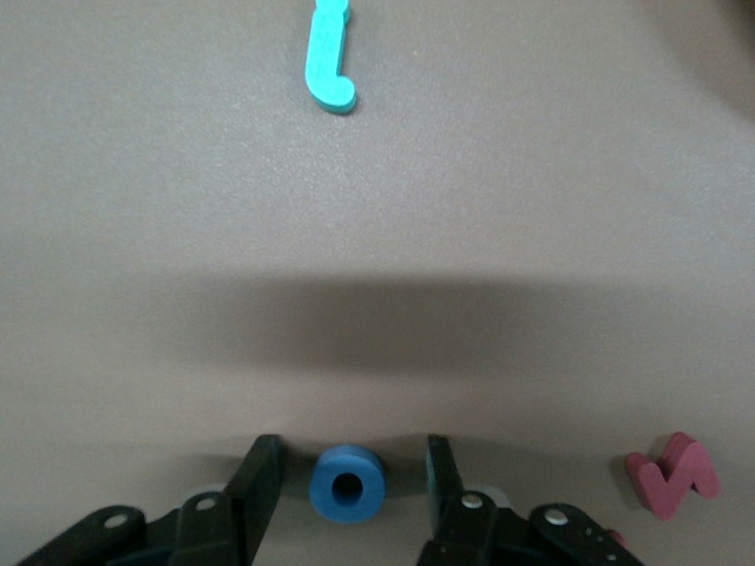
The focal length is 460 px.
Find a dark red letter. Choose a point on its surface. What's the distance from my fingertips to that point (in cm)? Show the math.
Where the fingertips would meet: at (352, 460), depth ≈ 16.4 cm
Dark red letter: at (674, 476), depth ≈ 15.0 cm
Forward = object depth − fingertip depth = 15.0 − 16.4 = -1.4 cm
Right of the fingertips ≈ 10.8 cm
Down from the fingertips ≈ 0.0 cm
Total distance = √(forward² + right² + down²) = √((-1.4)² + 10.8² + 0.0²) = 10.9 cm
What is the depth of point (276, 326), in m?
0.150
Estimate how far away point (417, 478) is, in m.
0.159
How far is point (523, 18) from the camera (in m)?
0.140
